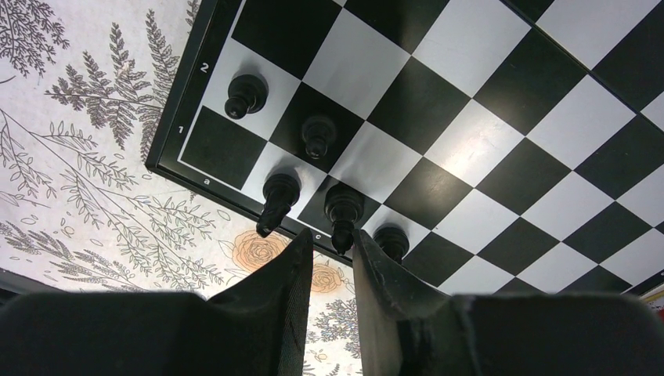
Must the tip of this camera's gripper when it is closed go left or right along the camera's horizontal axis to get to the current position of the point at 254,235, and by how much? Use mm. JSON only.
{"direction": "left", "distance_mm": 48}

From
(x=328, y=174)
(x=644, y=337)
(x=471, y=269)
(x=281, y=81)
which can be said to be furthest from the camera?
(x=471, y=269)

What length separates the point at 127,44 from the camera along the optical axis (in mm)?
148

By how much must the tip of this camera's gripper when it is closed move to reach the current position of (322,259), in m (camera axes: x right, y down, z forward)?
(-0.007, 0.024, 0.065)

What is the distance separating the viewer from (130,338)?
3.1 centimetres

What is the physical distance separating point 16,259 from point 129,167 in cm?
12.4

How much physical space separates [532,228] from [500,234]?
1.6 cm

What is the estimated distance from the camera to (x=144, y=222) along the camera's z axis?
202 mm

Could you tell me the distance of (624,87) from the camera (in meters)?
0.135

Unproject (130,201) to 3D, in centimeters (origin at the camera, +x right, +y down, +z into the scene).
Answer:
(-11.9, 0.6, 19.5)

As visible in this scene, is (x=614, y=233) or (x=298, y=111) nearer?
(x=298, y=111)

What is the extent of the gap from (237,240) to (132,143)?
0.079m

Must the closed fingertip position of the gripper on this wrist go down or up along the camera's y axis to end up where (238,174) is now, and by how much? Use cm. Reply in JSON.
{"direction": "up", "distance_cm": 2.7}

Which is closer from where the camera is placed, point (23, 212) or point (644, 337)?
point (644, 337)

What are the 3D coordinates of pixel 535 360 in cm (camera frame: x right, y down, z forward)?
(1.8, 1.5, 3.0)

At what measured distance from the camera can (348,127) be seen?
14.8 cm

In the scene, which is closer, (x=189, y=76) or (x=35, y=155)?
(x=189, y=76)

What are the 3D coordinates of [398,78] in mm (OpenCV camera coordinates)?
(25, -46, 136)

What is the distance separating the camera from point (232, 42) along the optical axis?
131mm

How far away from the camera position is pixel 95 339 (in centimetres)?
3.1

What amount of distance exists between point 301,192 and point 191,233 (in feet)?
0.279

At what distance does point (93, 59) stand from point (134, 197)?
0.246 ft

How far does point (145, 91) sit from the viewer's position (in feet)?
0.522

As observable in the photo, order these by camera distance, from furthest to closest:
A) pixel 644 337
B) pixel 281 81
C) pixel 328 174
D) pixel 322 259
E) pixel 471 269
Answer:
pixel 322 259, pixel 471 269, pixel 328 174, pixel 281 81, pixel 644 337

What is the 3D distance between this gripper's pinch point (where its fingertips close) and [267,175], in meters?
0.043

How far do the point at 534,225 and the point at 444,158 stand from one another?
65 mm

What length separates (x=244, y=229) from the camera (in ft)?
0.667
